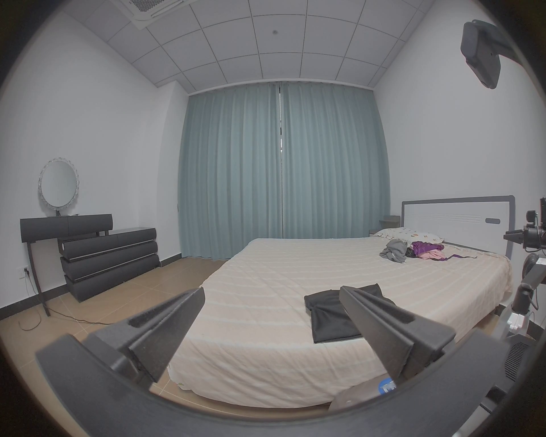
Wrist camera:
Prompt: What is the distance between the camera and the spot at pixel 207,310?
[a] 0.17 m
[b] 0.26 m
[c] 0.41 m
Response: [c]

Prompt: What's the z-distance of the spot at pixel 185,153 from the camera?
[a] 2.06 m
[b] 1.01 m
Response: [a]

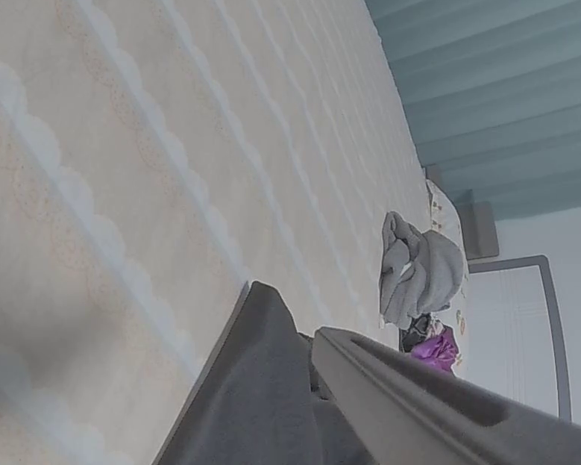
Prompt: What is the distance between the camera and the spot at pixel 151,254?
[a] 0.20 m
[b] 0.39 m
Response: [a]

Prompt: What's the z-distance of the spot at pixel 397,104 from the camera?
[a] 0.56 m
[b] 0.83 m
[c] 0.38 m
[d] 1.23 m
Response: [d]

